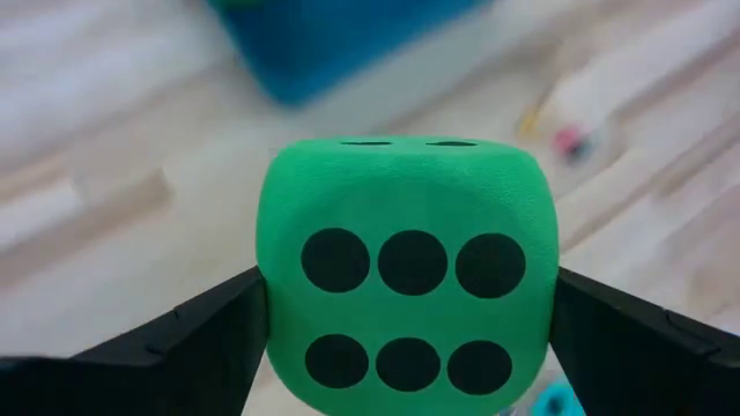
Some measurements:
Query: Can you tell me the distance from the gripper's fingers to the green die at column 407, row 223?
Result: 2.7 cm
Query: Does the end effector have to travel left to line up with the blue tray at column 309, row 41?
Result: yep
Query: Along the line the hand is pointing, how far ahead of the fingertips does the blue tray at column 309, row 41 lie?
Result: 22.4 cm
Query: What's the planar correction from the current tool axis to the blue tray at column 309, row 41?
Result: 6.1 cm to the left / 8.1 cm up
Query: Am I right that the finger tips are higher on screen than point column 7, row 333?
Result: yep
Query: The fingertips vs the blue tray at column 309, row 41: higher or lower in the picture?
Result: lower
